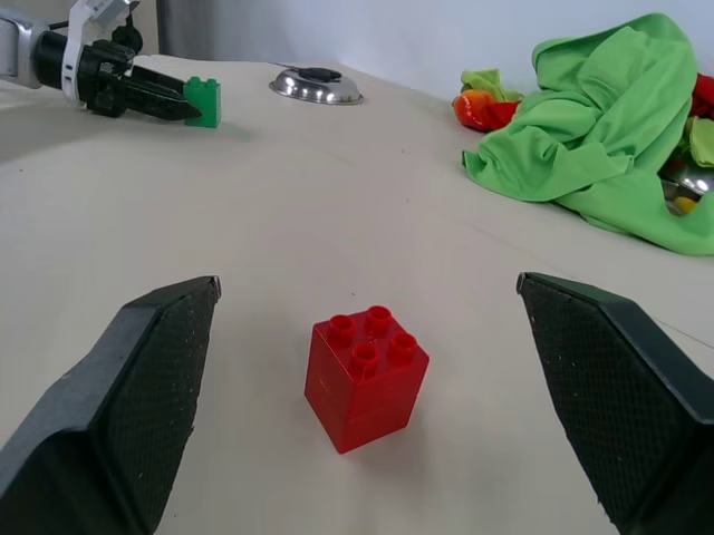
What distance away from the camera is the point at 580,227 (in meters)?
0.369

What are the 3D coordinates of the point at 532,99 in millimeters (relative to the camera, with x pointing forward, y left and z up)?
(524, -217, 198)

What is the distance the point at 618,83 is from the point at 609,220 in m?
0.181

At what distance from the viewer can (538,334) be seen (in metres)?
0.096

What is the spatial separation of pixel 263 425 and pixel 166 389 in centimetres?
10.2

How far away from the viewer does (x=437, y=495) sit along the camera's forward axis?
0.152 m

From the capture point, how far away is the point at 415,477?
15.7cm

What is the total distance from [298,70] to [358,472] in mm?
603

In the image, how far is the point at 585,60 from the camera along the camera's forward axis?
19.42 inches

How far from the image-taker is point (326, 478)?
0.499 feet

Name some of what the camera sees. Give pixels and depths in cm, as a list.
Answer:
- red cube (366, 379): 14.2 cm

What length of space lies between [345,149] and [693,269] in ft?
1.034

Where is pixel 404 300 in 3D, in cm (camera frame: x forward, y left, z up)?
(24.4, -3.0, -2.0)

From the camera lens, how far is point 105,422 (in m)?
0.056

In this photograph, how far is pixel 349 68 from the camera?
849 millimetres

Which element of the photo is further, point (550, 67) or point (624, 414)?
point (550, 67)

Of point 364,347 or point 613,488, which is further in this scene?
point 364,347

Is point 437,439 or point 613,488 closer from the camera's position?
point 613,488
